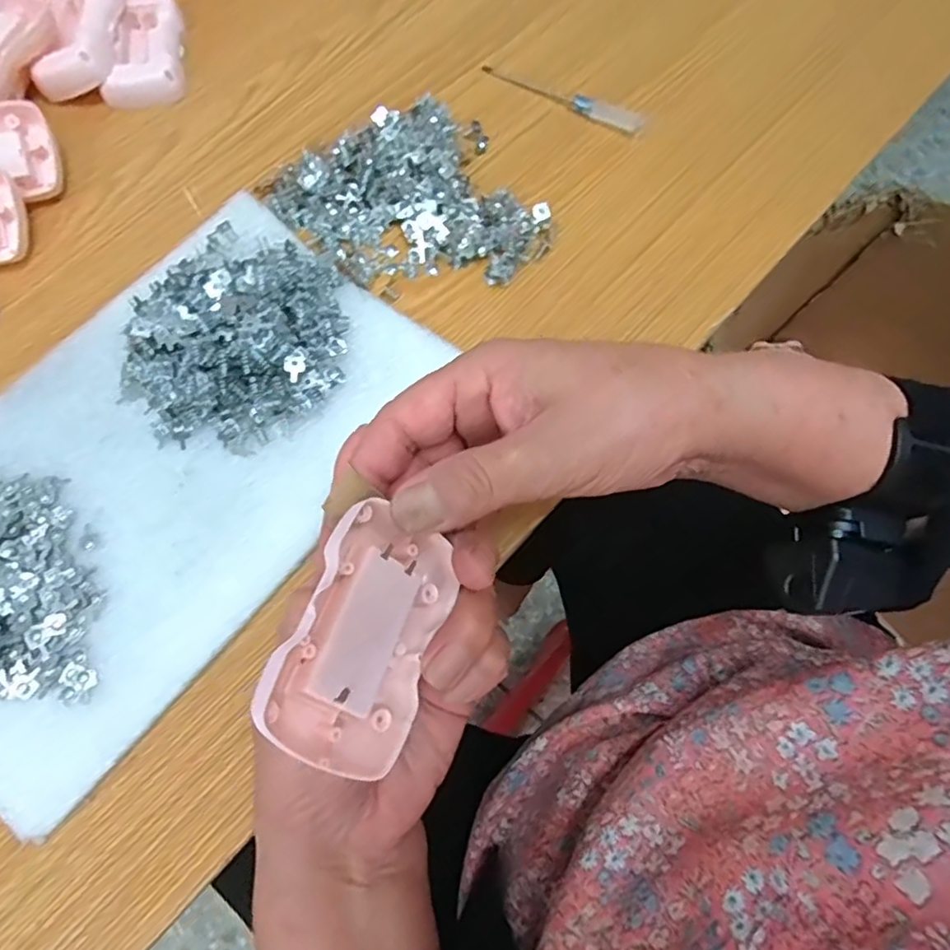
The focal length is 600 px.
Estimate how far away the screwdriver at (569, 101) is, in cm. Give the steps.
Edge pixels: (483, 66), (643, 128)
True span across the view ≈ 11.5 cm
Span in pixels = √((643 − 483)² + (128 − 66)²) = 172 px
Depth = focal length × true span / span in pixels = 600 × 11.5 / 172 = 40.1 cm
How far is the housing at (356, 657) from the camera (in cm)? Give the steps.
Edge pixels: (437, 534), (320, 771)
True span across the view ≈ 9.3 cm
Span in pixels = √((437 − 320)² + (771 − 534)²) = 264 px
Depth = focal length × true span / span in pixels = 600 × 9.3 / 264 = 21.1 cm
